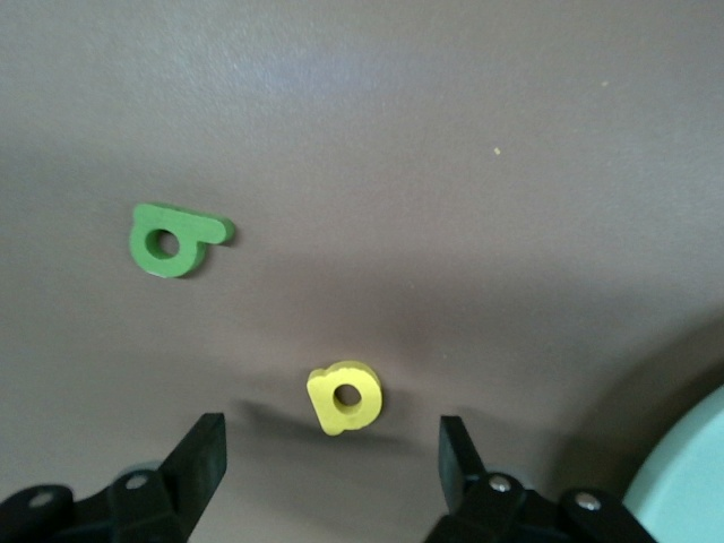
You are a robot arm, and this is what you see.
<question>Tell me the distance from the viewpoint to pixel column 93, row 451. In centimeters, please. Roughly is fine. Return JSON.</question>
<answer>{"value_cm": 17}</answer>
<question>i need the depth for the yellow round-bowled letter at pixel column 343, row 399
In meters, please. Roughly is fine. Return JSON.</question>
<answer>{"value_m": 0.17}</answer>
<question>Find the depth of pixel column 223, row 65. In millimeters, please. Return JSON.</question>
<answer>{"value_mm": 146}</answer>
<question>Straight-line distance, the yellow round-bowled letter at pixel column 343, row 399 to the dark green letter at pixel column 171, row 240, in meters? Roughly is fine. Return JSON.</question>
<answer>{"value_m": 0.09}</answer>
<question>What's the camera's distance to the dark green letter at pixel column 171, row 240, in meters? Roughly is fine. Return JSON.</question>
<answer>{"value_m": 0.16}</answer>
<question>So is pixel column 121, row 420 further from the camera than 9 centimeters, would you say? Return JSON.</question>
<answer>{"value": true}</answer>
